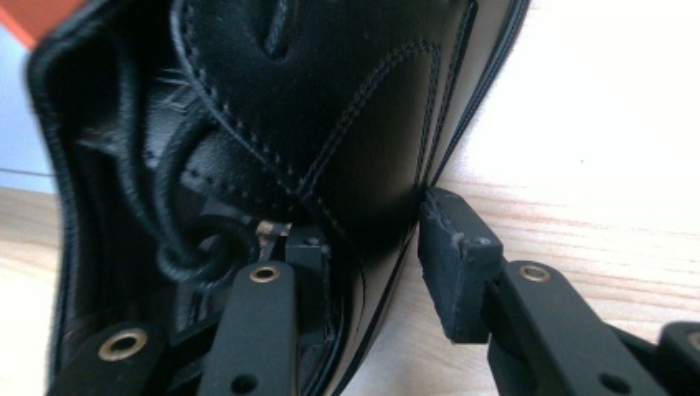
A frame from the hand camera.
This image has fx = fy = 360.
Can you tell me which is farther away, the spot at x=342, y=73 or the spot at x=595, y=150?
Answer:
I'd go with the spot at x=595, y=150.
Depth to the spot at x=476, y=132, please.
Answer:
5.5 inches.
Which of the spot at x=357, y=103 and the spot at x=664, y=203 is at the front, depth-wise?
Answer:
The spot at x=357, y=103 is nearer.
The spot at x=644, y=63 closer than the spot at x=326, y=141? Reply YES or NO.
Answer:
NO
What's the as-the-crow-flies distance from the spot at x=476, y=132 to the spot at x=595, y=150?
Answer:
It's about 1.6 inches.
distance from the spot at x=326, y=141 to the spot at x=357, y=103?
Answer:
Somewhere around 0.4 inches.
